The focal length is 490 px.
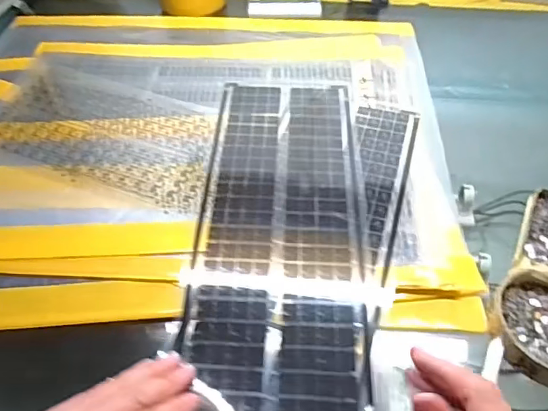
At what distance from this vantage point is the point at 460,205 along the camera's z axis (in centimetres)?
60.9

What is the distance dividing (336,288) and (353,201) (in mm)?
91

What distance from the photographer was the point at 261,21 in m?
0.66

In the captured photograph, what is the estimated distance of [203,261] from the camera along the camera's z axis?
393 millimetres

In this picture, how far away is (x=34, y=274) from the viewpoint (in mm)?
387

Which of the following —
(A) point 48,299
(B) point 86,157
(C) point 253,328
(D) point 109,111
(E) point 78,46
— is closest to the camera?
(C) point 253,328

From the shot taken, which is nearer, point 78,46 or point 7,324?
point 7,324

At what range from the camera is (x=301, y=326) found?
362 millimetres

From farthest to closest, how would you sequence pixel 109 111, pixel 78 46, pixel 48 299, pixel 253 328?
pixel 78 46 → pixel 109 111 → pixel 48 299 → pixel 253 328

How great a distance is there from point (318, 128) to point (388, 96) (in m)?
0.10

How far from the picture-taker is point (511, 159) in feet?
2.91

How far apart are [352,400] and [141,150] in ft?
0.98

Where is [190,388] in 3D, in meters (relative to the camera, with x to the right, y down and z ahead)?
(-0.055, 0.120, 0.324)

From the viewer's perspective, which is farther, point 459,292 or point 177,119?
point 177,119

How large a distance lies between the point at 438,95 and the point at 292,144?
46.6 cm

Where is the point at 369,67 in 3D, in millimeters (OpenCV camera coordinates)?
(111, -160, 576)

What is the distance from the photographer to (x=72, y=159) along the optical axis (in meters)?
0.47

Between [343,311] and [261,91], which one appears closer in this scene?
[343,311]

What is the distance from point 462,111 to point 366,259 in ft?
1.87

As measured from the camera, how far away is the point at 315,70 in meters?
0.57

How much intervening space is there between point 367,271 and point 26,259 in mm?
268

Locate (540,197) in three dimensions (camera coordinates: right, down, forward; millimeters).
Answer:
(230, -7, 436)

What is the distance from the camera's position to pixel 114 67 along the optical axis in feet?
1.89
